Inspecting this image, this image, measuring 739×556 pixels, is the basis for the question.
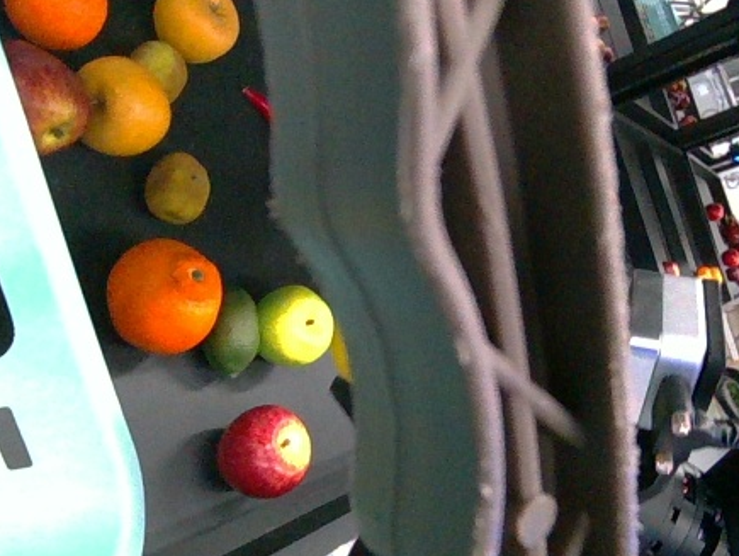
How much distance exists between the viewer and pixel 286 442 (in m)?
0.56

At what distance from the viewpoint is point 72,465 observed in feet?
0.73

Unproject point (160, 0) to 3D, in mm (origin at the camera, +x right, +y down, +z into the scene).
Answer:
(-200, -266, 667)

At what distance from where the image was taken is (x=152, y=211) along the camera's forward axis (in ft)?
1.99

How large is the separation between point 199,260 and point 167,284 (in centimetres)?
3.1

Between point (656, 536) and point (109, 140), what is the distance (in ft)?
1.62

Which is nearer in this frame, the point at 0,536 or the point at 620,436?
the point at 620,436

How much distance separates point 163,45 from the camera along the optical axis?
0.64 m

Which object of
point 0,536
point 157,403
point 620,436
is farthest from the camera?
point 157,403

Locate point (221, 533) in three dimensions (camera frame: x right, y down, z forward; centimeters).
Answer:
(-12.3, 21.3, 56.4)

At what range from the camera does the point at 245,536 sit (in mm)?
582

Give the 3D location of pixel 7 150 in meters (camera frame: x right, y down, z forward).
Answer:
(-0.102, -0.036, 0.196)

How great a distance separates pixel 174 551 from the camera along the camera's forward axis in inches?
20.72

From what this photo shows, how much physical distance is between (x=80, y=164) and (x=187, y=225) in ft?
0.34

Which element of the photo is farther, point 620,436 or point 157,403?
point 157,403

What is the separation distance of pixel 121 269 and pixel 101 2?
221 millimetres

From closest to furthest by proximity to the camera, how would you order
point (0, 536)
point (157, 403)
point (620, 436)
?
1. point (620, 436)
2. point (0, 536)
3. point (157, 403)

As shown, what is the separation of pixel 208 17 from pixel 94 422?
541 millimetres

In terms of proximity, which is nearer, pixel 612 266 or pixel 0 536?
pixel 612 266

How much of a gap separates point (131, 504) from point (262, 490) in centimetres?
34.6

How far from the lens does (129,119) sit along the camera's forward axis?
554 millimetres

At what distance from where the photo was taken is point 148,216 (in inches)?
23.83

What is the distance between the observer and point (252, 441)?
55.4 centimetres
